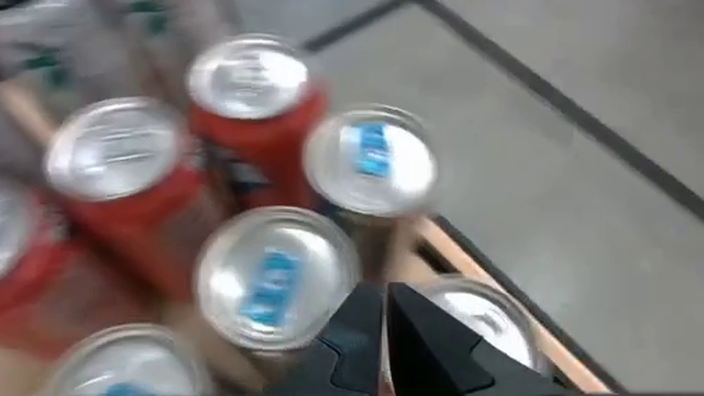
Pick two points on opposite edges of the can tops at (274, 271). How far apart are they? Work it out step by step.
Real size ≈ 5.3 cm
Endpoints: (223, 337), (320, 215)
Size in pixels = √((320 − 223)² + (337 − 215)²) = 156 px
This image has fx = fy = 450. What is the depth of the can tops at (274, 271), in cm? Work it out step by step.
Depth = focal length × real size / size in pixels = 450 × 5.3 / 156 = 15.3 cm
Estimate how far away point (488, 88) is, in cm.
160.3
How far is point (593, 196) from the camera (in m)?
1.40
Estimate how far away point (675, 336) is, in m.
1.18
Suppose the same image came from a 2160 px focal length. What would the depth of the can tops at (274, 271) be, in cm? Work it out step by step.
Depth = focal length × real size / size in pixels = 2160 × 5.3 / 156 = 73.4 cm
